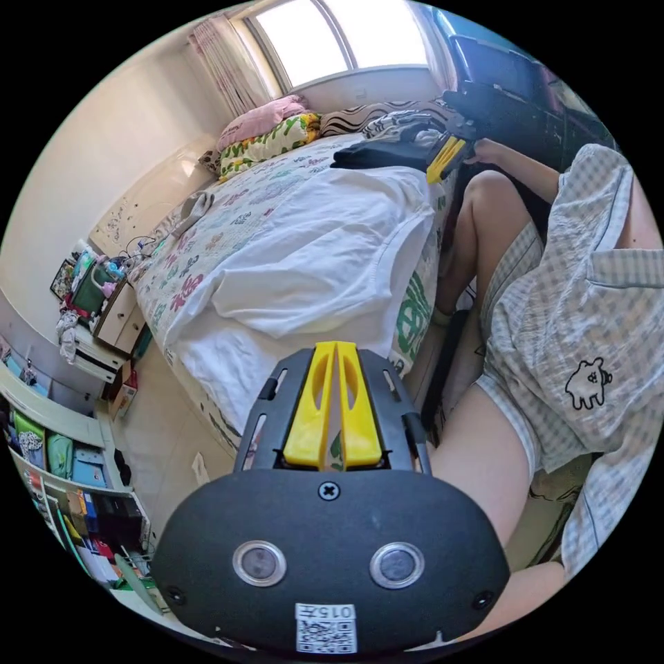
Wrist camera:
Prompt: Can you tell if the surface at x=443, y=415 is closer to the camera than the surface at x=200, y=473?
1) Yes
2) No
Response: 1

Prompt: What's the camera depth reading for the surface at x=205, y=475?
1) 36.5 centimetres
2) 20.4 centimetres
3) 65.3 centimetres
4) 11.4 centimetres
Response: 3

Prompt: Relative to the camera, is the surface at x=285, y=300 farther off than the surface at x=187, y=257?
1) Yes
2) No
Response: 2

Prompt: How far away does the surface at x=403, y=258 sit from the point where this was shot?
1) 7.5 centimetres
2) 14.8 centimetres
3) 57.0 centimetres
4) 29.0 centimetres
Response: 4

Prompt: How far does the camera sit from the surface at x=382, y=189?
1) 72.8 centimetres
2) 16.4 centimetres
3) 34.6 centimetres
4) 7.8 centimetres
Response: 3

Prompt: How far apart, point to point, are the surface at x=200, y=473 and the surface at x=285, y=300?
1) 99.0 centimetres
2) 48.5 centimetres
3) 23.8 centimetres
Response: 1

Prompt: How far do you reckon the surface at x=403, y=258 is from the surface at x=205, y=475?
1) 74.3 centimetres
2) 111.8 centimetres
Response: 2

